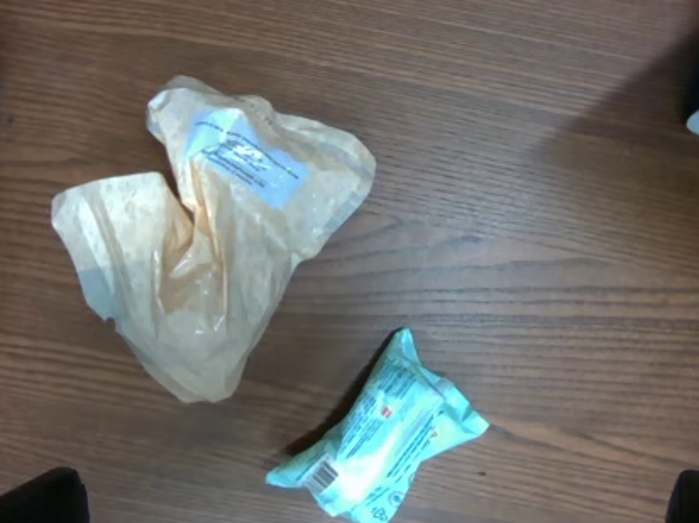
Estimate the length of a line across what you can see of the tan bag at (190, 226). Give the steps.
Real span: about 16.1 cm
Edge pixels: (118, 332), (272, 106)
Span in the image = sqrt((272 - 118)^2 + (332 - 106)^2) = 273 px
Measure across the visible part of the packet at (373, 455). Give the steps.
Real span: about 11.3 cm
Edge pixels: (324, 510), (443, 379)
Span in the image = sqrt((443 - 324)^2 + (510 - 379)^2) = 177 px
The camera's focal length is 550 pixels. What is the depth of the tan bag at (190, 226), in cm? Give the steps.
Distance = focal length * real span / span in the image = 550 * 16.1 / 273 = 32.4 cm
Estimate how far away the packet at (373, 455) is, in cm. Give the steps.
Distance = focal length * real span / span in the image = 550 * 11.3 / 177 = 35.1 cm
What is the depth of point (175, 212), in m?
0.299
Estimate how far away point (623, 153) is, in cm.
37.7
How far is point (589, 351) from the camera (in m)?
0.385
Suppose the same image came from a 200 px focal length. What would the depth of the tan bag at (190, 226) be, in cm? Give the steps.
Distance = focal length * real span / span in the image = 200 * 16.1 / 273 = 11.8 cm
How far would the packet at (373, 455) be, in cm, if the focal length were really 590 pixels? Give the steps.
Distance = focal length * real span / span in the image = 590 * 11.3 / 177 = 37.7 cm
